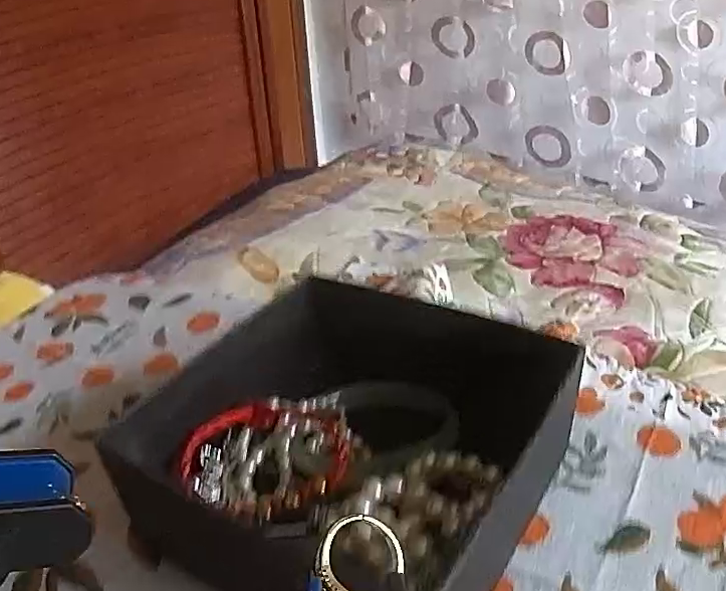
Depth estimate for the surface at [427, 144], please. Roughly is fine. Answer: From the lens, the surface at [427, 144] is about 87 inches away.
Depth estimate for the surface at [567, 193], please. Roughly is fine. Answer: From the lens, the surface at [567, 193] is about 51 inches away.
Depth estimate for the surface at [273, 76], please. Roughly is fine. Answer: From the lens, the surface at [273, 76] is about 53 inches away.
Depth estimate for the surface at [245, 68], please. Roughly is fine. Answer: From the lens, the surface at [245, 68] is about 50 inches away.
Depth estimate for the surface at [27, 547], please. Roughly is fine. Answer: From the lens, the surface at [27, 547] is about 5 inches away.
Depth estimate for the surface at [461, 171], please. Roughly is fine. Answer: From the lens, the surface at [461, 171] is about 54 inches away.
